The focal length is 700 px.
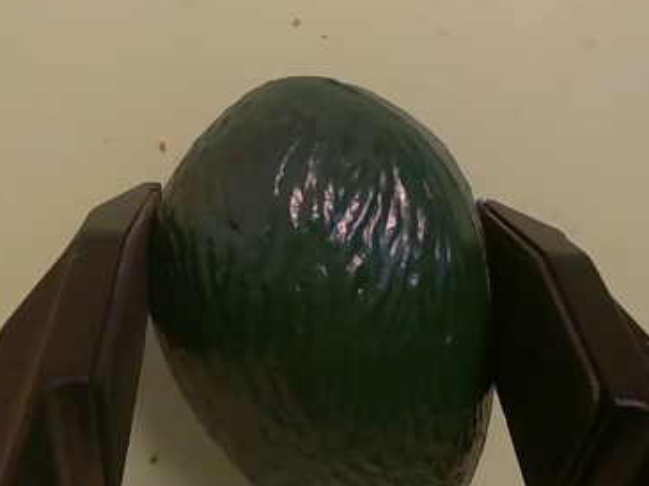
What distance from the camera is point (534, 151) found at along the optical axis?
16.9 cm

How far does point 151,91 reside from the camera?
157 millimetres

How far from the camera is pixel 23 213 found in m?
0.158

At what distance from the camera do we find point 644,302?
176 mm

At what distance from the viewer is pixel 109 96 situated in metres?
0.156

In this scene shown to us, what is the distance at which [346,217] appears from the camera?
0.330 feet

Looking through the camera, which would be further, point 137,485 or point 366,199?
point 137,485

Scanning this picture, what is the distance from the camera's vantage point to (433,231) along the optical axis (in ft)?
0.343

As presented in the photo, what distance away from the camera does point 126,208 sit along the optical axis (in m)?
0.111

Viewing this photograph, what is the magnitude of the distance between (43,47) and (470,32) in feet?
0.326

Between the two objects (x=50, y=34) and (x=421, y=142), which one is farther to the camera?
(x=50, y=34)

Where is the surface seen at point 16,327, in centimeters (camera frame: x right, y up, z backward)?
(-3.9, -1.1, -8.6)

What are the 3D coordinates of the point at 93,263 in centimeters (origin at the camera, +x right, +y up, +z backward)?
(-3.2, -0.3, -9.6)

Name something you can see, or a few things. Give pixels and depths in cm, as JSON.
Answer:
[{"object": "avocado", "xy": [323, 302], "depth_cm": 10.1}]

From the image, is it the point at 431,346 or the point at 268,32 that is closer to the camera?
the point at 431,346

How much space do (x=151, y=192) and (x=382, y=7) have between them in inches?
2.97

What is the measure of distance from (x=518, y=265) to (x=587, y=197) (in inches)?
2.75

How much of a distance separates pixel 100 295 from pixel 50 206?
0.252 feet
